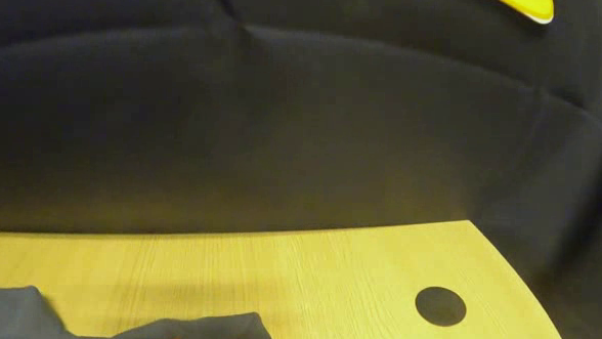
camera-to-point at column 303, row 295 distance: 27.9 centimetres
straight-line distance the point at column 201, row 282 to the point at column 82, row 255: 13.5 centimetres
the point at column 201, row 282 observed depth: 27.4 centimetres
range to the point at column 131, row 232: 31.5 centimetres
